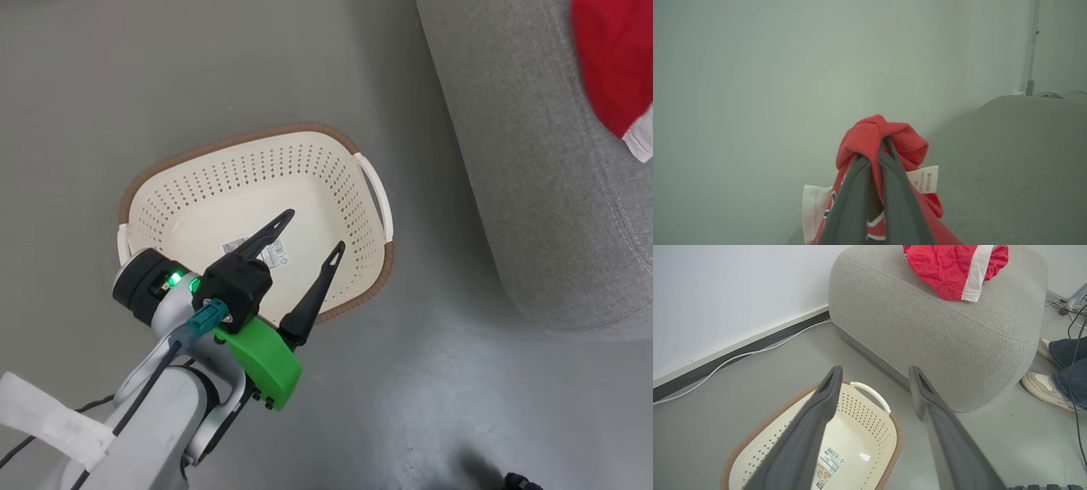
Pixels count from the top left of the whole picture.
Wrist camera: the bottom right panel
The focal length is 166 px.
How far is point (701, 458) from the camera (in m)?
0.330
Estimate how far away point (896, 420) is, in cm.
31.5
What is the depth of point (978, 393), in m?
0.323
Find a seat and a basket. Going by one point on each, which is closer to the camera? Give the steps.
Seat: pixel (941, 333), depth: about 31.9 cm
Basket: pixel (863, 415), depth: about 39.6 cm
Depths: 31.9 < 39.6
Closer to the camera: seat
